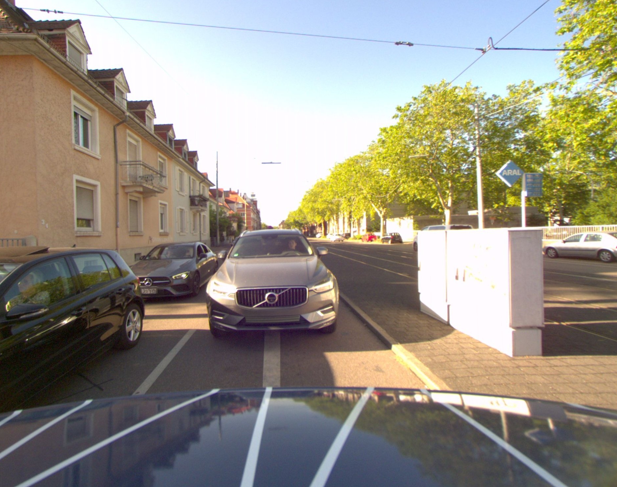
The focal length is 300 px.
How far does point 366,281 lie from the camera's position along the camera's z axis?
381 inches

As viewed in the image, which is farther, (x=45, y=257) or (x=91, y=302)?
(x=45, y=257)

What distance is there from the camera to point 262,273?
4.49m

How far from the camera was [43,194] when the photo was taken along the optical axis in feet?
27.8

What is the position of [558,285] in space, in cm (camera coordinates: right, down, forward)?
(643, 109, 886)

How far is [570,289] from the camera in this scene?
8.40 meters

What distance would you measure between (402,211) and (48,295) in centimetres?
7300

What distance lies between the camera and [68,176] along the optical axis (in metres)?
9.65

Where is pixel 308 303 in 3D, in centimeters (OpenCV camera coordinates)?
(-3, 77, 388)

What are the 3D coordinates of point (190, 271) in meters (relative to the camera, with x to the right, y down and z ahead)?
(-3.09, 0.72, 7.48)

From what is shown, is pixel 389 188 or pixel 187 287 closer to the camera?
pixel 187 287

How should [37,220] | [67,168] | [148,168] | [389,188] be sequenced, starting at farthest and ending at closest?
[389,188] > [148,168] > [67,168] > [37,220]

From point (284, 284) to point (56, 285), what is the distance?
2598mm

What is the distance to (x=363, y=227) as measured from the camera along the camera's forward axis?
240ft

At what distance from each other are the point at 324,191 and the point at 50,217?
68.0 meters

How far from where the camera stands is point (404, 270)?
12.0m

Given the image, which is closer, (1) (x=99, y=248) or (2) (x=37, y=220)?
(2) (x=37, y=220)

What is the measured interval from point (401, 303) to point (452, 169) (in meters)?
27.8

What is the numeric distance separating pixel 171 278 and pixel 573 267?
15.6 meters

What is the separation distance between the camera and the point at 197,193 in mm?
27856

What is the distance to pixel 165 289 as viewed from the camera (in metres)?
6.66

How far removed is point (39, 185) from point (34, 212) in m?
0.89

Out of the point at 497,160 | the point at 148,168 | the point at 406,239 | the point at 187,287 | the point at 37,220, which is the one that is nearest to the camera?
the point at 187,287
